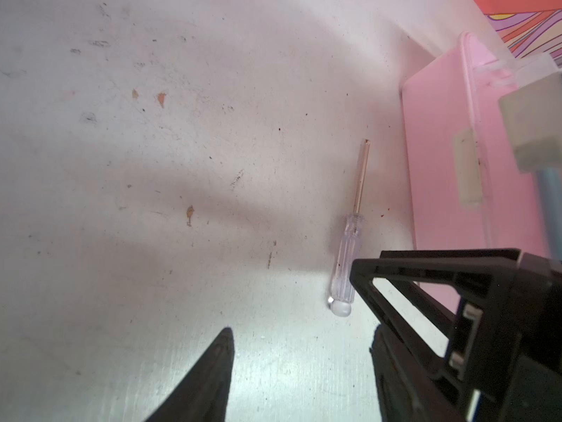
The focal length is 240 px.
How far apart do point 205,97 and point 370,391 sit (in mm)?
240

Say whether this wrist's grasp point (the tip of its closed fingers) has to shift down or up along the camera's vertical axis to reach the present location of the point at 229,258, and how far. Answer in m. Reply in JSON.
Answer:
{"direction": "up", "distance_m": 0.023}

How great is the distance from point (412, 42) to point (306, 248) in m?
0.30

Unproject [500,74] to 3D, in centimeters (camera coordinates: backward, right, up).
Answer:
(-23.8, 24.5, 14.2)

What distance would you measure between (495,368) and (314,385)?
118 mm

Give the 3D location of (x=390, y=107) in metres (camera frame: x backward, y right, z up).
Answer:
(-0.246, 0.120, 0.106)

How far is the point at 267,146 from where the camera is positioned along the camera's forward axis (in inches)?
6.67

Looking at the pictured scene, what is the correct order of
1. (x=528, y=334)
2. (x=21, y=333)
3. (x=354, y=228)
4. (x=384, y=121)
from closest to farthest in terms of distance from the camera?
(x=528, y=334), (x=21, y=333), (x=354, y=228), (x=384, y=121)

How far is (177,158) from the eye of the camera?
141 millimetres

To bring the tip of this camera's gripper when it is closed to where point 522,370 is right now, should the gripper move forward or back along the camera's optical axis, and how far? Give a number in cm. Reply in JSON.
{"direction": "back", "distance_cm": 2.7}

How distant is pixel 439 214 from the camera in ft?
0.70

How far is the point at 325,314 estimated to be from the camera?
176 millimetres

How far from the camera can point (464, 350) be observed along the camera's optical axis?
9.4 centimetres

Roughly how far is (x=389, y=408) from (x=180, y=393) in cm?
6.7

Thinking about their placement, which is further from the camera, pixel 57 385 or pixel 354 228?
pixel 354 228

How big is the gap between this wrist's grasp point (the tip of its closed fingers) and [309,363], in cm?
8.8

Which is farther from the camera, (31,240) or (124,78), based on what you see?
(124,78)

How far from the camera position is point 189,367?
0.13m

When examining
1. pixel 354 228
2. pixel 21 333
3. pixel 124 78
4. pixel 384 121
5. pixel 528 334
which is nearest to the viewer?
pixel 528 334

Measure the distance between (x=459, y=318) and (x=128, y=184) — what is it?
168 millimetres

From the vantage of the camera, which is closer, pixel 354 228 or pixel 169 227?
pixel 169 227

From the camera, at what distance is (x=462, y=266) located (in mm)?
93

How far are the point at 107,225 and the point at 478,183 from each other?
217 millimetres

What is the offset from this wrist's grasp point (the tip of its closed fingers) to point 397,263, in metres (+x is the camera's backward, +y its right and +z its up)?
(-0.027, 0.055, 0.023)

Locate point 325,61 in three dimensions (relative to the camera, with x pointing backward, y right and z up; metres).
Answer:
(-0.207, 0.040, 0.126)

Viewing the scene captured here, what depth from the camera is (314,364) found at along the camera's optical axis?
0.549ft

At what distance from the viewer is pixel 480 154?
147 millimetres
